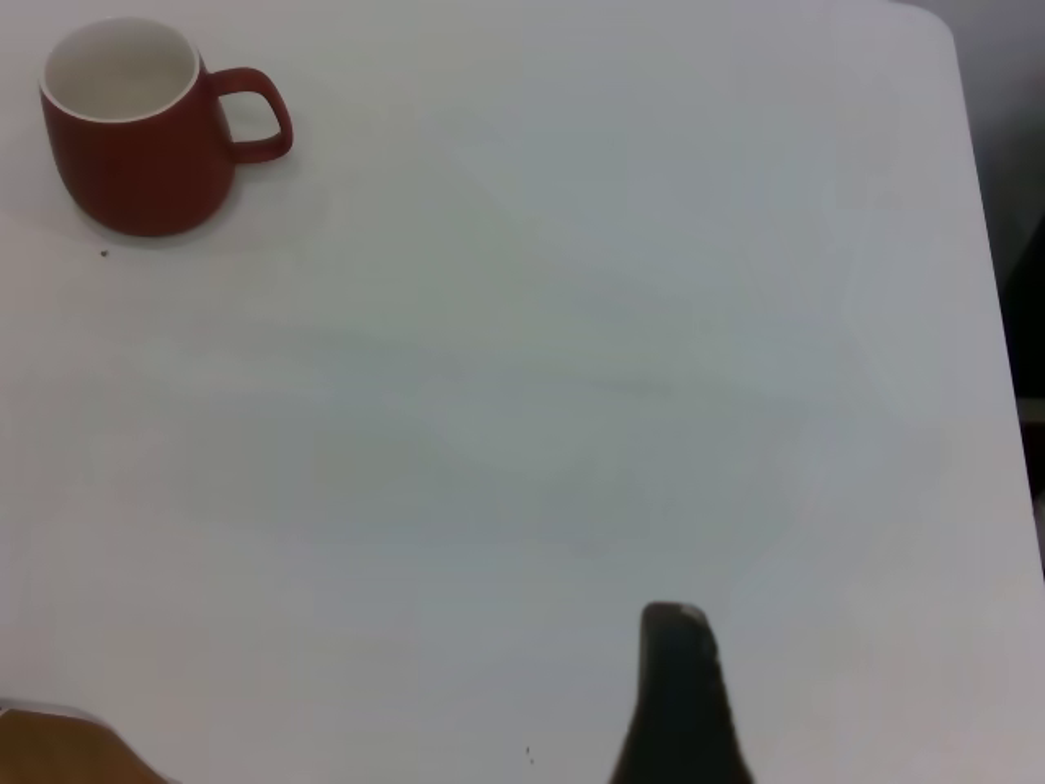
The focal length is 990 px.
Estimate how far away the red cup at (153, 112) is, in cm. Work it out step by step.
Physical size ≈ 10.0 cm
Opposite edges: (66, 185), (206, 70)
Size in pixels = √((206 − 66)² + (185 − 70)²) = 181 px
Distance from the camera = focal length × physical size / size in pixels = 990 × 10.0 / 181 = 54.7 cm
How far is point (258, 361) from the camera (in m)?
0.534
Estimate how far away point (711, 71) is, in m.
0.672
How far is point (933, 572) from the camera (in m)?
0.500
